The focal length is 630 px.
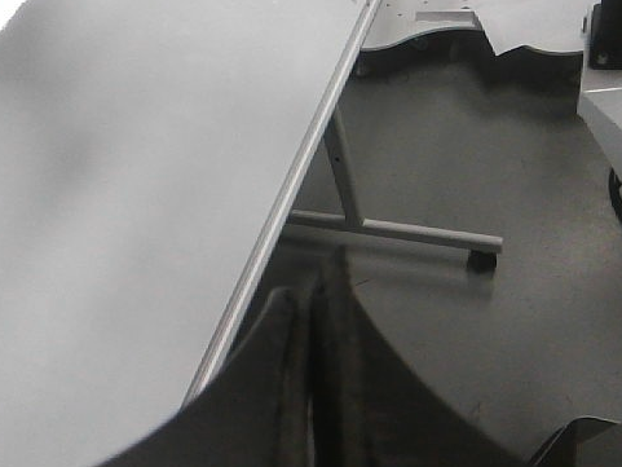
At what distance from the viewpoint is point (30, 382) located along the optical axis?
0.390 m

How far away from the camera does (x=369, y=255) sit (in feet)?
4.864

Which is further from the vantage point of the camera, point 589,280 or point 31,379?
point 589,280

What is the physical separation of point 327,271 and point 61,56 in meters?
0.388

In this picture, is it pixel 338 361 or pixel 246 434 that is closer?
pixel 246 434

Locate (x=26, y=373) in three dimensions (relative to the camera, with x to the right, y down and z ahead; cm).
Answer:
(-17.0, 8.3, 39.0)

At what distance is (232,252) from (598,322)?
1.015m

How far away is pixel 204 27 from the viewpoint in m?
0.507

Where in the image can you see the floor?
(482,334)

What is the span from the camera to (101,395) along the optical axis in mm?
418

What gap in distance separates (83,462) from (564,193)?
1.327m

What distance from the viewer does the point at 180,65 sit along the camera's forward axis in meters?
0.489

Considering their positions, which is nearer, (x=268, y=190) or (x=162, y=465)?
(x=162, y=465)

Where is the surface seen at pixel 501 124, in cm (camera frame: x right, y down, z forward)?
(50.3, -28.7, 166.3)

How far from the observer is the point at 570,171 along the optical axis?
4.994ft

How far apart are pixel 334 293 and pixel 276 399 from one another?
0.085 feet

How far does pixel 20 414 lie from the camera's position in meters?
0.383

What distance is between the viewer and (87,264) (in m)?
0.425
